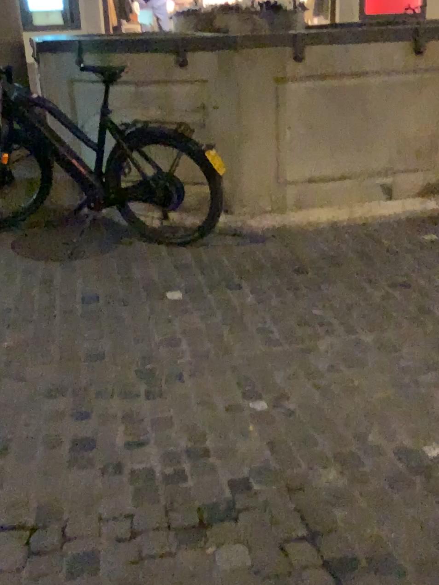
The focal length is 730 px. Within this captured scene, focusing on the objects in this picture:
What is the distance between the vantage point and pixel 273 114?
4259 mm

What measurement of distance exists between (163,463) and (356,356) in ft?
3.43

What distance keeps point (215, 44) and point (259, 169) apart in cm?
73

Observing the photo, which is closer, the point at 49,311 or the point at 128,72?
the point at 49,311

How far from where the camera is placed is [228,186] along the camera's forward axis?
14.2ft

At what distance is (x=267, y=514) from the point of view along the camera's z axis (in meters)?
2.00

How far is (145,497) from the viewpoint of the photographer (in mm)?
2112

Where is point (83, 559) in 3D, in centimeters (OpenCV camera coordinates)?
(-35, 69, 186)

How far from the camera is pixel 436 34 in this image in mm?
4370

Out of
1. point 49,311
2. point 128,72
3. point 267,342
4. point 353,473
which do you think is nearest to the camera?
point 353,473

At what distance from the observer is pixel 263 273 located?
3.86m

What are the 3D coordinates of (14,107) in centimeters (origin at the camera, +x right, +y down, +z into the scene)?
(-114, -103, 418)

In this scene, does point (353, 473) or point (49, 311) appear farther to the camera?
point (49, 311)

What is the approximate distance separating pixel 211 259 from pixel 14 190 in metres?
1.53

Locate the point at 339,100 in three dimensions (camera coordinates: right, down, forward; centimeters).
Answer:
(70, -111, 433)

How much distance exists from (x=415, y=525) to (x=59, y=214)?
3.42m

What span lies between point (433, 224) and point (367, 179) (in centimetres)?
50

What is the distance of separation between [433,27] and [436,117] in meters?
0.51

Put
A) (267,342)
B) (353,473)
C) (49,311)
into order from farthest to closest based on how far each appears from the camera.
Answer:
(49,311) → (267,342) → (353,473)

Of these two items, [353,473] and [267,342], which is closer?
[353,473]

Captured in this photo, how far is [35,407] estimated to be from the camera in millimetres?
2650

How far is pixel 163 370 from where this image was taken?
9.50ft

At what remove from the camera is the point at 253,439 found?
240 cm
